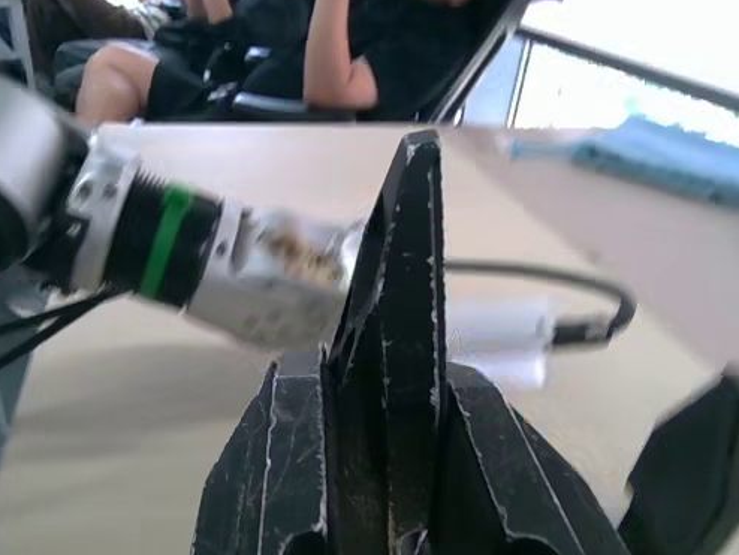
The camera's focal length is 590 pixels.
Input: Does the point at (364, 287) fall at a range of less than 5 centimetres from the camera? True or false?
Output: False.
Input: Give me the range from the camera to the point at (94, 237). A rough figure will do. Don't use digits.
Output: Twenty-three centimetres.
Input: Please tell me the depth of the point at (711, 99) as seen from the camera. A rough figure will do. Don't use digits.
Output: Ninety-six centimetres.
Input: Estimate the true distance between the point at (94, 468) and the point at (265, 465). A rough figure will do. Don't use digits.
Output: Twenty-two centimetres.
